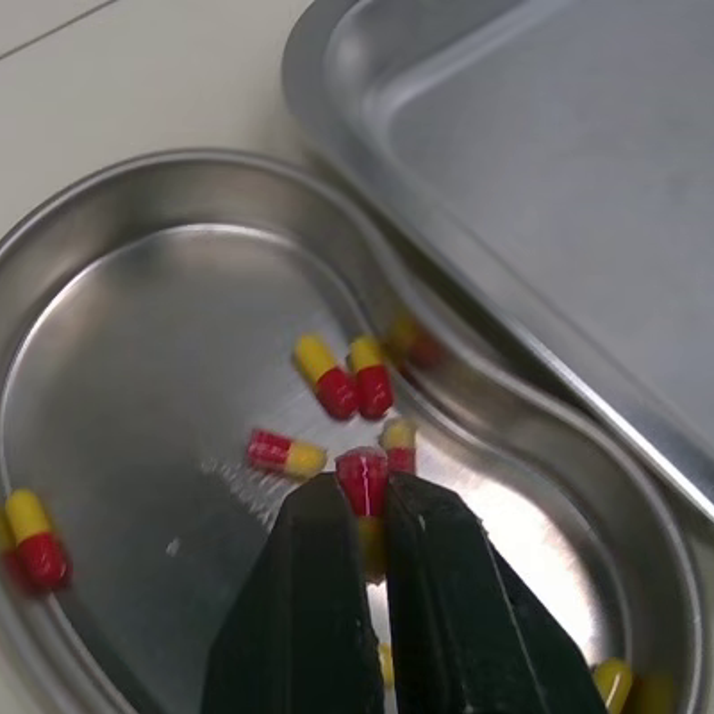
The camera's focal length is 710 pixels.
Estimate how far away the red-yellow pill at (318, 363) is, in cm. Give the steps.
Physical size ≈ 2.3 cm
Edge pixels: (302, 336), (350, 415)
Size in pixels = √((350 − 302)² + (415 − 336)²) = 92 px
Depth = focal length × physical size / size in pixels = 710 × 2.3 / 92 = 17.7 cm
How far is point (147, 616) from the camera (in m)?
0.14
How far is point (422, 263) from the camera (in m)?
0.16
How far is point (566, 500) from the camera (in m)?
0.15
